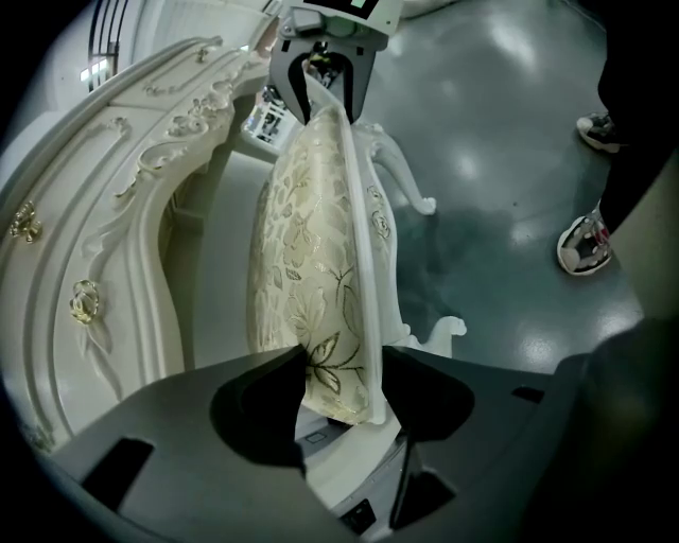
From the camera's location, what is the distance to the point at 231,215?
50.3cm

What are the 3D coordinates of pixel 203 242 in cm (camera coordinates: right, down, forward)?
(-42.4, -8.2, 39.8)

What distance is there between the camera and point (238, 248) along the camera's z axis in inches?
19.70

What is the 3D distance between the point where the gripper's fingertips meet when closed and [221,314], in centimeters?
48.1

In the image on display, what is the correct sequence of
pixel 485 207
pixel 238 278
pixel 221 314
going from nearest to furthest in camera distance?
pixel 485 207 → pixel 221 314 → pixel 238 278

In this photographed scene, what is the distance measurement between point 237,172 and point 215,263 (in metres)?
0.408

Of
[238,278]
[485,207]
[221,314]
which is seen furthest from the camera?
[238,278]

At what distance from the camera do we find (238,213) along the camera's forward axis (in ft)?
1.718

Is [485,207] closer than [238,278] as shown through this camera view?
Yes

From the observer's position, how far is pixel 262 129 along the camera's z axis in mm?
3416

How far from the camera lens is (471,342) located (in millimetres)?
322

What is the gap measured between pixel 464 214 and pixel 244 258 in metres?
0.705

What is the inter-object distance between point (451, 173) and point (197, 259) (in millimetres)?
804

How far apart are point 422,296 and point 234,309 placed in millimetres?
587

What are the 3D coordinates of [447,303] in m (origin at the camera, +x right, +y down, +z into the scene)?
(0.297, 0.098, 0.393)

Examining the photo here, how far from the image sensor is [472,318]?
33.4 centimetres

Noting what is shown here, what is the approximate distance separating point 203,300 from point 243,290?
0.134 meters

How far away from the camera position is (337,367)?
0.308 feet

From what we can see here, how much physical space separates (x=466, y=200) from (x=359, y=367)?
0.502 metres

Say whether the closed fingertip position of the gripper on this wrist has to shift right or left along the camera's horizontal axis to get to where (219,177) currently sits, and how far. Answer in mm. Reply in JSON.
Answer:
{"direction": "left", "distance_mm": 412}

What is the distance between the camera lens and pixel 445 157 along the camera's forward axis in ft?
1.317

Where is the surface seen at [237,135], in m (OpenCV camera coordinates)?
(-0.416, -0.536, 0.458)

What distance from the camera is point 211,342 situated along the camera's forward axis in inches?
14.20

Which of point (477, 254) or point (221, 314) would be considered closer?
point (477, 254)

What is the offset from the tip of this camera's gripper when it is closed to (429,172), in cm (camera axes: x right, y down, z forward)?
(28.7, -37.7, 33.6)

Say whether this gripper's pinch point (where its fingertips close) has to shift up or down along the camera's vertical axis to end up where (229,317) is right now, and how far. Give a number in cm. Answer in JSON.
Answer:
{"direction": "down", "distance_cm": 9.9}
